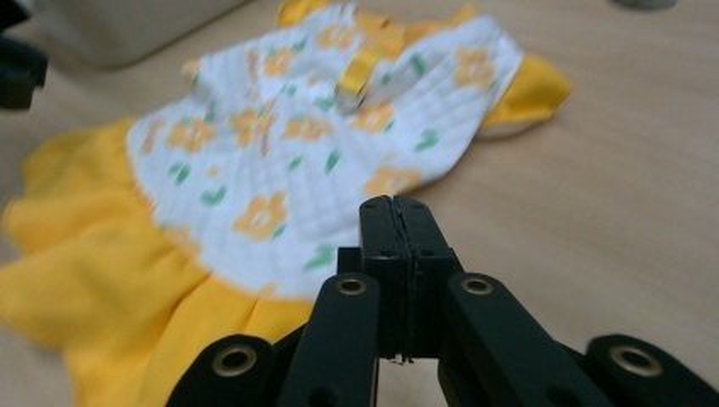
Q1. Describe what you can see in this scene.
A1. A small yellow and white garment with a pattern of yellow-orange flowers and green leaves lies on a light wood-look surface. A black gripper with its jaws together reaches in from the bottom of the view. Part of a pale grey object is visible at the upper left.

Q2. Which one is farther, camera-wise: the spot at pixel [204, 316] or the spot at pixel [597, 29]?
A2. spot at pixel [597, 29]

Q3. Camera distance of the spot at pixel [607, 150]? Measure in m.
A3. 0.204

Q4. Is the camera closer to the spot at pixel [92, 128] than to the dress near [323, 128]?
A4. no

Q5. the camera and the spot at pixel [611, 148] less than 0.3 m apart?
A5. yes

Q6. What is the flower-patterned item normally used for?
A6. It is normally worn as clothing.

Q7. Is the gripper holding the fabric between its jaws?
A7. No, its jaws are closed and empty.

